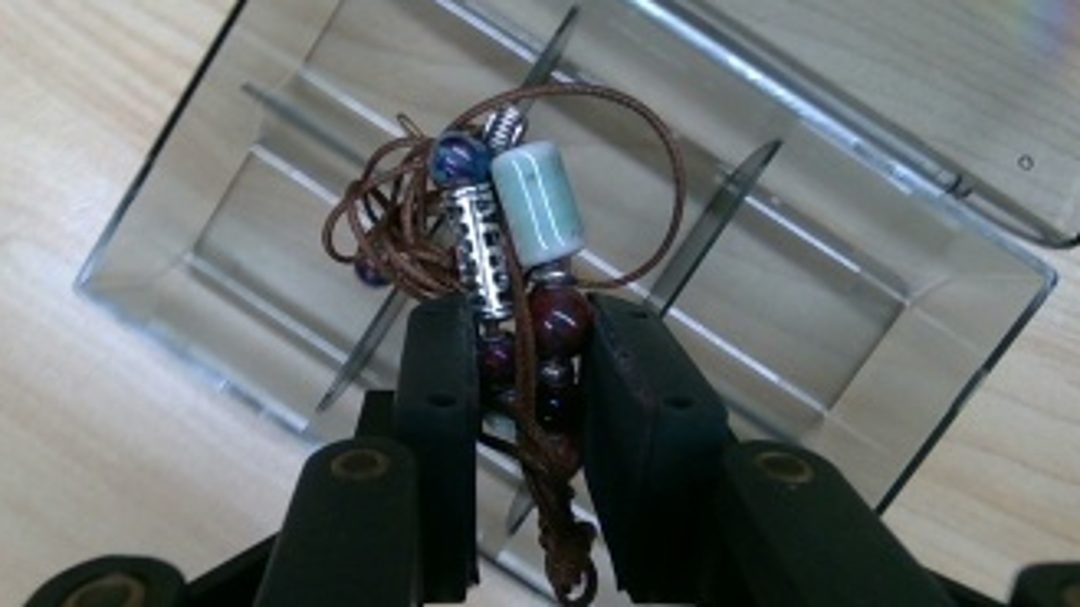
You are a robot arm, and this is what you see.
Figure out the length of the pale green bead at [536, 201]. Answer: 1.6 cm.
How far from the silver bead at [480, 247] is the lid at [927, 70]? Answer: 16.4 cm.
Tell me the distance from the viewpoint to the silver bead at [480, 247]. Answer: 10.0 cm.
